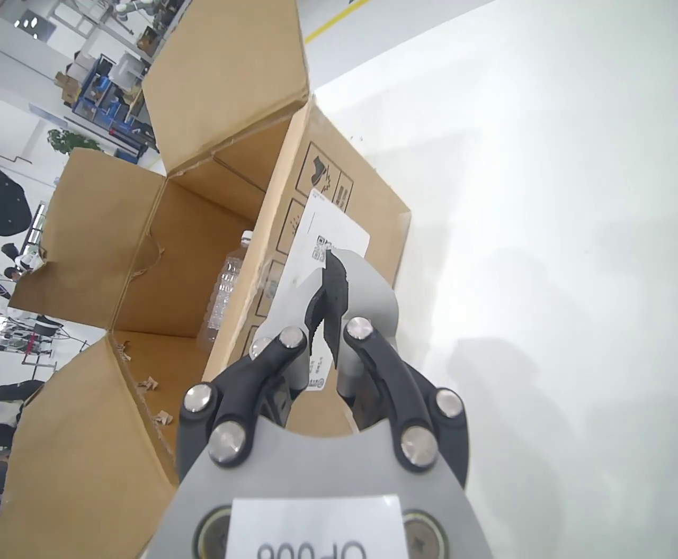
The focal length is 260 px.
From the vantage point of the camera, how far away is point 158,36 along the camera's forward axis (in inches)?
142.85

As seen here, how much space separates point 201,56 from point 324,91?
0.293 meters

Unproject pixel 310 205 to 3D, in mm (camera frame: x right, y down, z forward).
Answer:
(-14, -39, 156)

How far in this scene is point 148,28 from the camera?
3597 mm

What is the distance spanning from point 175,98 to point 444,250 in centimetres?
32.0

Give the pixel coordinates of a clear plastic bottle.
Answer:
(222, 297)

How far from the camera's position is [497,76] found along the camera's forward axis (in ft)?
0.818

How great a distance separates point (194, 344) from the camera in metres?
0.369

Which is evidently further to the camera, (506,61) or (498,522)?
(506,61)

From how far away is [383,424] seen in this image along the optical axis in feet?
0.202

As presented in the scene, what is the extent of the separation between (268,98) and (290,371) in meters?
0.174

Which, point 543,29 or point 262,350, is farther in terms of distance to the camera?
point 543,29

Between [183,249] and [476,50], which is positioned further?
[183,249]

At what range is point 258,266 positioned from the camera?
141mm

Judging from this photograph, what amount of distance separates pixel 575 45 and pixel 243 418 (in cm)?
38.1

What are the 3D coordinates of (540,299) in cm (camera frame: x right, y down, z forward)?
(15.4, 2.3, 17.8)

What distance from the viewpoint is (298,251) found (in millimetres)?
156

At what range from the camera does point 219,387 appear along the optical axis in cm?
7.0
